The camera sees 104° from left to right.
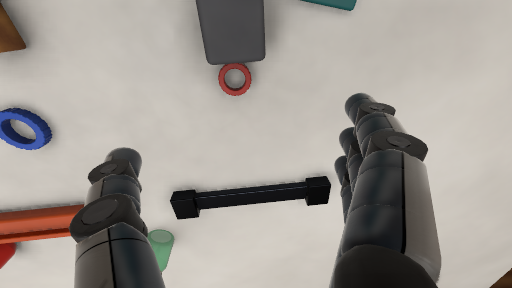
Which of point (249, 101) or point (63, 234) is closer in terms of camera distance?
point (249, 101)

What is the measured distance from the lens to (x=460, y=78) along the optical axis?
29.1 centimetres

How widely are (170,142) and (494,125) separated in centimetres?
53.4

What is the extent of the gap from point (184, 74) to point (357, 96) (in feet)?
0.711

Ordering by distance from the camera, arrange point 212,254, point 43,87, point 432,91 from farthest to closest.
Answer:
point 212,254 > point 432,91 > point 43,87

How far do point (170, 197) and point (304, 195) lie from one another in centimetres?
24.7

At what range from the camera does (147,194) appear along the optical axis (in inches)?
14.25

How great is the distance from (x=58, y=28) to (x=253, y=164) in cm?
29.6

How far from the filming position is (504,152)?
37.4 cm

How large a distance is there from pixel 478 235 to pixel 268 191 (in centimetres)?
59.2

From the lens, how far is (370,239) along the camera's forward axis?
0.044 metres

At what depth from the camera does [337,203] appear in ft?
1.356

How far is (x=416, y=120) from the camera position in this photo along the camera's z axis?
1.060ft

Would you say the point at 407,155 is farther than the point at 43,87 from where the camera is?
No

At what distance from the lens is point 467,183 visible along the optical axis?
0.411 meters

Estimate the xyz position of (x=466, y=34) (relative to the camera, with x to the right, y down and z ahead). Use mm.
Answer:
(271, -141, 260)

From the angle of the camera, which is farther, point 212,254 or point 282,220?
point 212,254

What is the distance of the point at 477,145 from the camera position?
36.0 cm

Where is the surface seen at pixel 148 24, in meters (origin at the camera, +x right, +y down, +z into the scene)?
(-0.122, -0.136, 0.229)

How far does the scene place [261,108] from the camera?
0.959 feet

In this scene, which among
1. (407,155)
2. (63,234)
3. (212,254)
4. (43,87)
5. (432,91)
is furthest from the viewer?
(212,254)

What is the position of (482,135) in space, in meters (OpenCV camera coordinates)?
(0.392, -0.015, 0.349)

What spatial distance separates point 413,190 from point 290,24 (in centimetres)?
24.2
